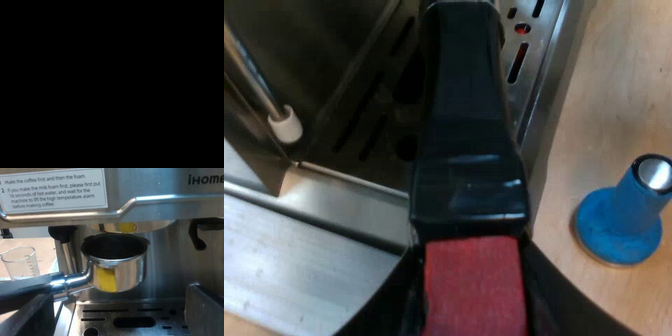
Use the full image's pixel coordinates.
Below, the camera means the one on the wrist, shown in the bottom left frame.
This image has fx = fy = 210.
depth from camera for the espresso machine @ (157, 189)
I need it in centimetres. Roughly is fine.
13
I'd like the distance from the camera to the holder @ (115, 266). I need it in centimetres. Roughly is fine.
18
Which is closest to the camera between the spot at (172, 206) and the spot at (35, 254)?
spot at (172, 206)
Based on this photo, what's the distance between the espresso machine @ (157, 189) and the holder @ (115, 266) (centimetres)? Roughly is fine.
7
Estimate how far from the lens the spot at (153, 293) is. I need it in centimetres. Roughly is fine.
32
